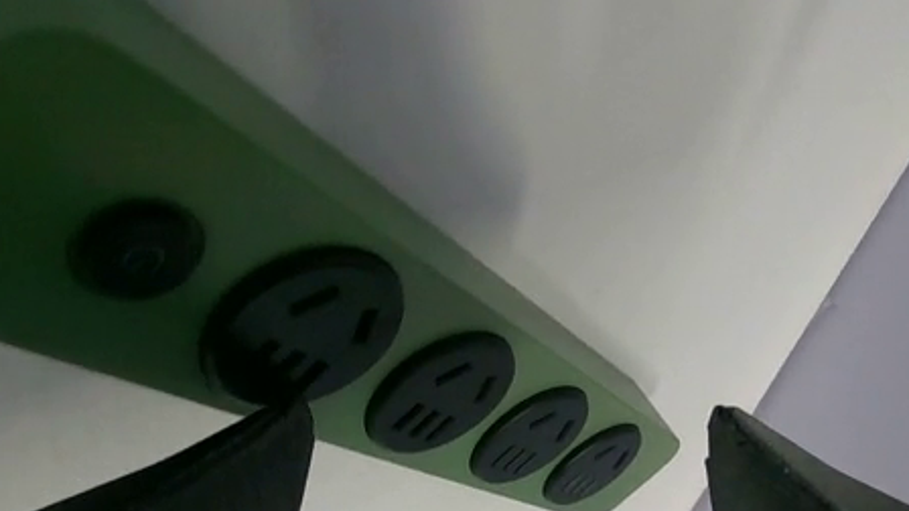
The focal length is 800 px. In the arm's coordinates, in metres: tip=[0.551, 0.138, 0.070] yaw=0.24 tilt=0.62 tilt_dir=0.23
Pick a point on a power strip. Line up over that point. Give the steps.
Power strip: at (254, 309)
Spot straight below the gripper: (442, 340)
Gap right in the image ~ -0.032 m
Gap up in the image ~ 0.033 m
Image right, in the arm's axes = (cos(yaw), sin(yaw)) = (cos(0.24), sin(0.24)) = (0.971, 0.238)
Image up, in the arm's axes = (-sin(yaw), cos(yaw)) = (-0.238, 0.971)
Move = gap right * image right + gap up * image up = -0.032 * (0.971, 0.238) + 0.033 * (-0.238, 0.971) = (-0.039, 0.024) m
Target = tip + move = (0.551, 0.138) + (-0.039, 0.024) = (0.512, 0.162) m
Distance to move = sqrt((-0.039)**2 + 0.024**2) = 0.046 m
Already lined up (within 0.02 m)? 0.046 >= 0.02, so no
